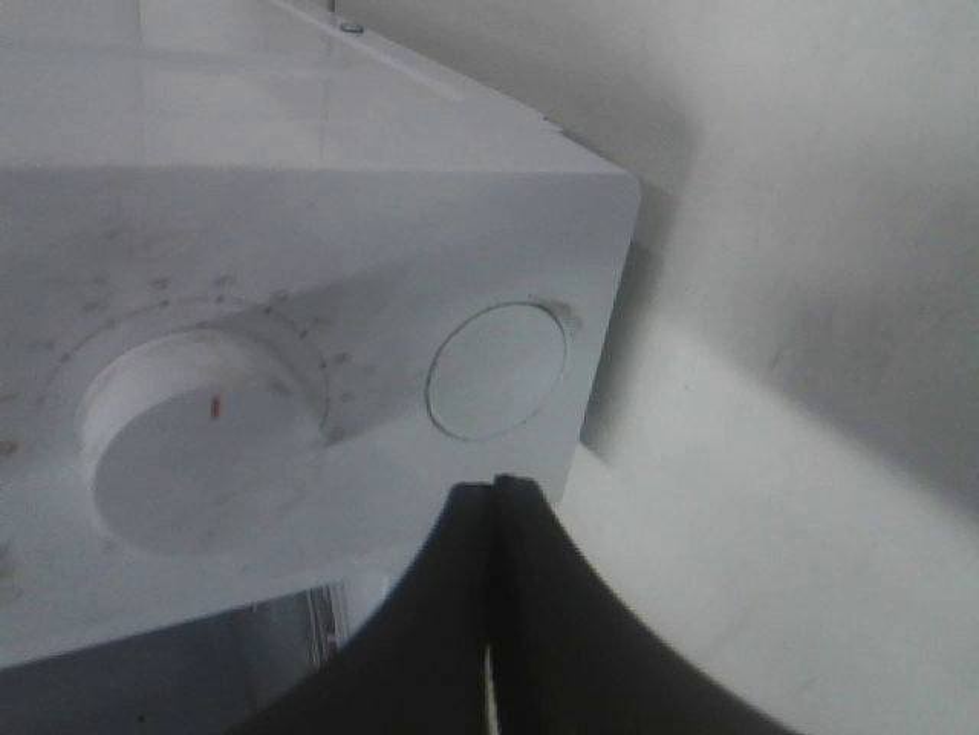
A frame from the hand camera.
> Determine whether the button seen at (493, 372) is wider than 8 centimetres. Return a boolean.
false
